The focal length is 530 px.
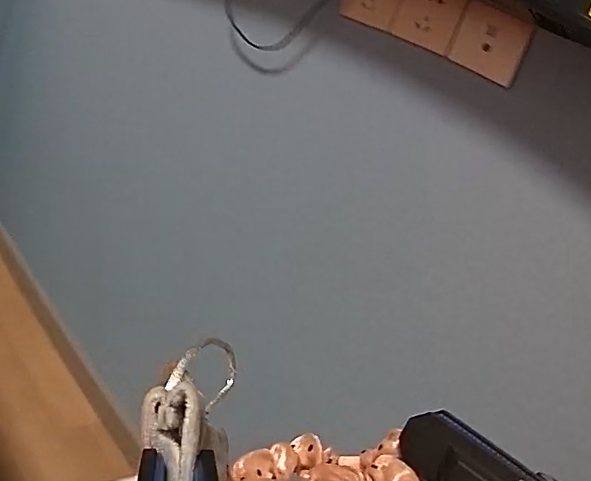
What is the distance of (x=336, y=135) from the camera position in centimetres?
67.1

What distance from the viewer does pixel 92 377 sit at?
1.05 m

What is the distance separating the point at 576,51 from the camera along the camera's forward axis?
0.47 m

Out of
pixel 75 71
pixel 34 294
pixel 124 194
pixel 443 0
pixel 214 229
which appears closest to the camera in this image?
pixel 443 0

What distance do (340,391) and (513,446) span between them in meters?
0.24

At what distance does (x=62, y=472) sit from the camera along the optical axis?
0.86m

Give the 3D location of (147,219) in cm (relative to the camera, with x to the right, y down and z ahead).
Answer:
(-26.3, -4.0, 91.8)

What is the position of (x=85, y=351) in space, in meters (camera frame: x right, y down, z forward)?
(-0.462, 0.242, 1.078)

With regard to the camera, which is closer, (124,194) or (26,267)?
(124,194)

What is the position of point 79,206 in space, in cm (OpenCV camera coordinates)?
(-46.1, -8.4, 107.1)

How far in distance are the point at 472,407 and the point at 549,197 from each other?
0.25 meters

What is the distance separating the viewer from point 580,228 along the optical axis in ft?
1.60

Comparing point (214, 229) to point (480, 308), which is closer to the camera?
point (480, 308)

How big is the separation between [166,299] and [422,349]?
47.8cm

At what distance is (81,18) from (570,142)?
101.9 centimetres

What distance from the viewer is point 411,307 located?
61.4 cm

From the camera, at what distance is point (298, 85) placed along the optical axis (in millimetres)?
702

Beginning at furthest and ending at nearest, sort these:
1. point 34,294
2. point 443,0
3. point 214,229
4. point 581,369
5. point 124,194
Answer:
point 34,294 → point 124,194 → point 214,229 → point 443,0 → point 581,369

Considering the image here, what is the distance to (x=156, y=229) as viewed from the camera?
90.3 centimetres

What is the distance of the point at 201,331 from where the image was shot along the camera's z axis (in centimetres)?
84.0

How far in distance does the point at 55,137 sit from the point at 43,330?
1.556ft

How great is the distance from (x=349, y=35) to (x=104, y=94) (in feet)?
1.88

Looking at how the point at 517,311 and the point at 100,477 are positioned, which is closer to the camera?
the point at 517,311
